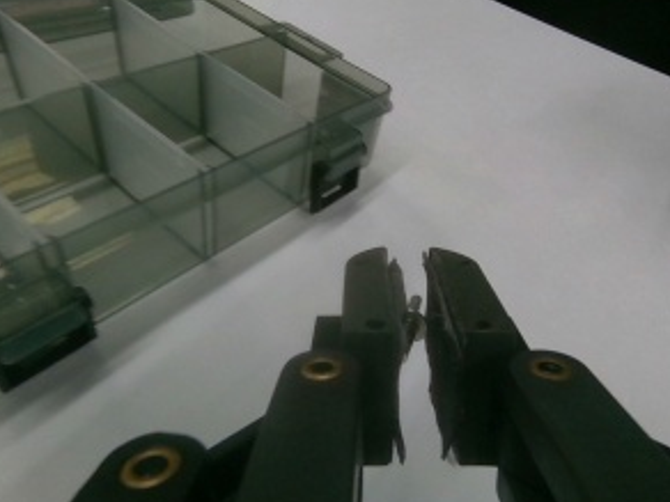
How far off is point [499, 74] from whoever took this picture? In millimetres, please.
approx. 341 millimetres
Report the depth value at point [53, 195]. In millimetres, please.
approx. 187 millimetres
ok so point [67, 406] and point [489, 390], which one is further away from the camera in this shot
point [67, 406]
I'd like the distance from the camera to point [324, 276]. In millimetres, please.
approx. 185 millimetres
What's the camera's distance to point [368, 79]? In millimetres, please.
approx. 213 millimetres
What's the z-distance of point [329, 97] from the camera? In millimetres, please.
approx. 230 millimetres
